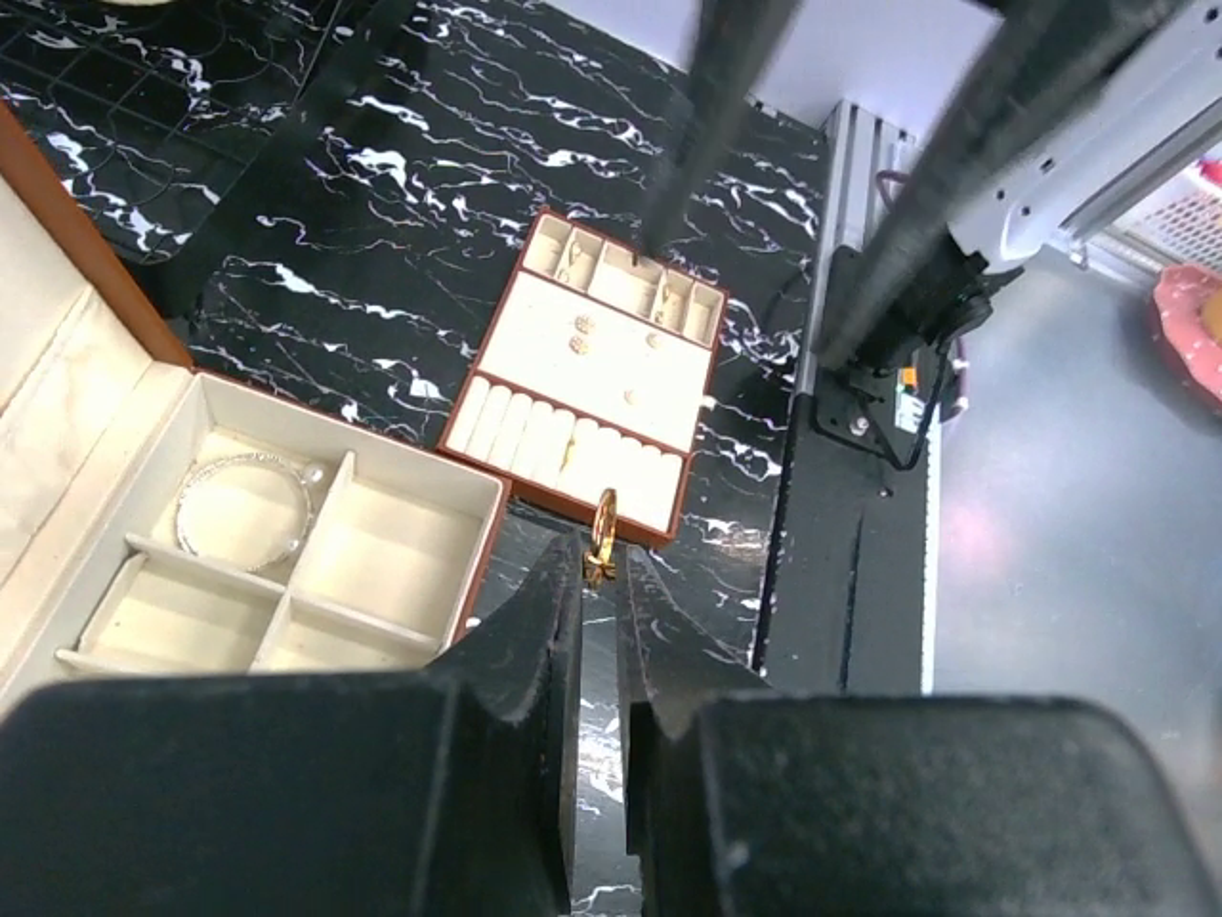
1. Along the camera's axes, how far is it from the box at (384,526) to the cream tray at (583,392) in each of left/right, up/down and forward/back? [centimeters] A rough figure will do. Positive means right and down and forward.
11, -8, 6
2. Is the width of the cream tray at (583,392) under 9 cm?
Nope.
